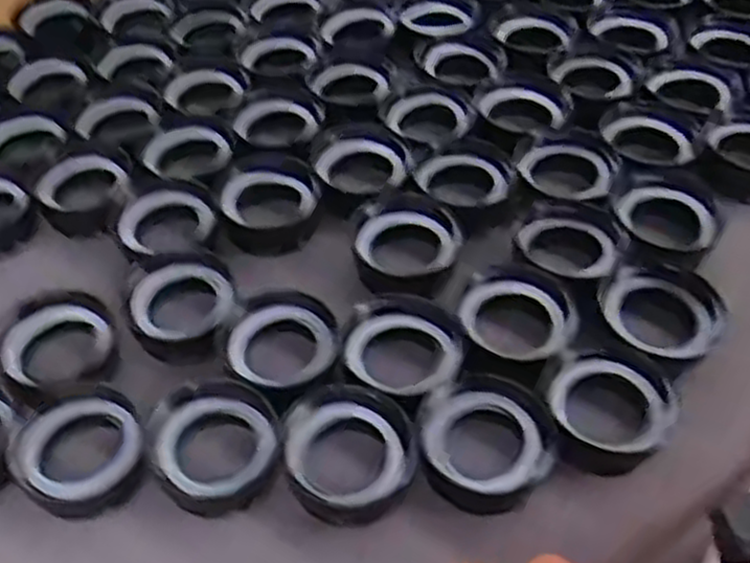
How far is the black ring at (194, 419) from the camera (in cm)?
43.2
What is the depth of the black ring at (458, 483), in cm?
42.8
